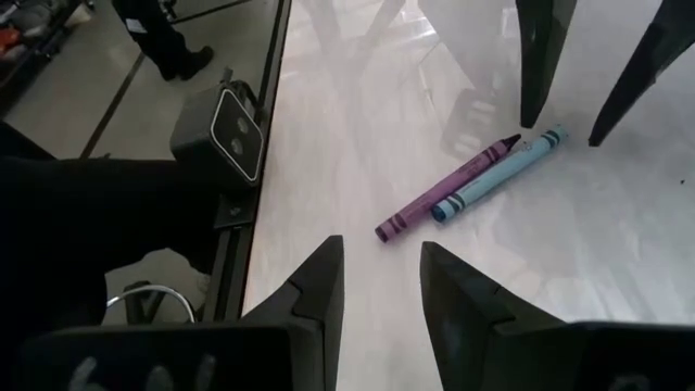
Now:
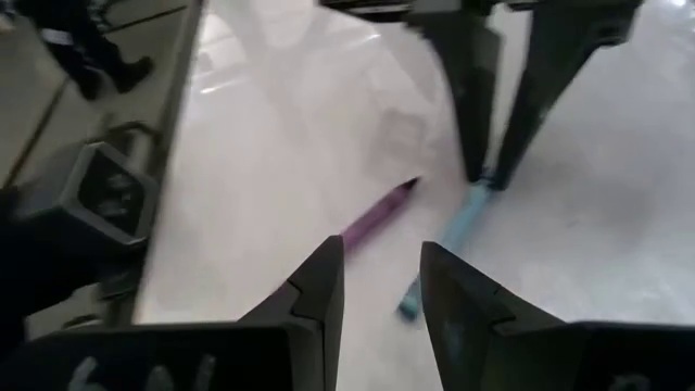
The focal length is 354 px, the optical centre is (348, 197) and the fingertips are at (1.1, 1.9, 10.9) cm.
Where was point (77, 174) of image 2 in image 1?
[217, 112]
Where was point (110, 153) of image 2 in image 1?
[237, 101]
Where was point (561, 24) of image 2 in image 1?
out of view
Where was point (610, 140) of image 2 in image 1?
out of view
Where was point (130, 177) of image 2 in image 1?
[251, 124]
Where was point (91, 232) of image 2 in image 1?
[225, 165]
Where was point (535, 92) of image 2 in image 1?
[662, 46]
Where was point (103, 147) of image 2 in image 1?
[232, 94]
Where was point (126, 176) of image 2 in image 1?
[248, 122]
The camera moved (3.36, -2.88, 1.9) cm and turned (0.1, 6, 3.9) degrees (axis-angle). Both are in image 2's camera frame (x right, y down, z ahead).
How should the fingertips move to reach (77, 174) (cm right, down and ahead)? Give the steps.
Same point in image 1: (217, 112)
Lens distortion: small
Without the rotation = (217, 112) rotated by (-0.1, -6, -3.9) degrees = (167, 119)
Parallax in x = 167 - 77 = 90 px
Pixels from centre = 167 - 348 = -181 px
Depth = (focal length * move right - pixels from centre * move ahead) / parallax = (354 * 3.36 - (-181) * 1.9) / 90 = (1189.44 - (-343.9)) / 90 = 1533.34 / 90 = 17.0 cm
Right of the camera ~ -13.2 cm
Down from the camera ~ -1.1 cm
From the fingertips = (right, down, depth) - fingertips = (-13.2, -1.1, 17.0) - (1.1, 1.9, 10.9) = (-14.3, -3.0, 6.1) cm
Between the fingers? no
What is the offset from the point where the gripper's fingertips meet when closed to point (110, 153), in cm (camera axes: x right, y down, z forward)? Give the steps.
Same point in image 1: (237, 101)
Lens distortion: small
Without the rotation = (237, 101) rotated by (-0.1, -6, -3.9) degrees = (188, 107)
Parallax in x = 188 - 110 = 78 px
Pixels from centre = 188 - 348 = -160 px
Depth = (focal length * move right - pixels from centre * move ahead) / parallax = (354 * 3.36 - (-160) * 1.9) / 78 = (1189.44 - (-304)) / 78 = 1493.44 / 78 = 19.1 cm
Right of the camera ~ -13.0 cm
Down from the camera ~ -2.4 cm
From the fingertips = (right, down, depth) - fingertips = (-13.0, -2.4, 19.1) - (1.1, 1.9, 10.9) = (-14.1, -4.3, 8.2) cm
Between the fingers? no
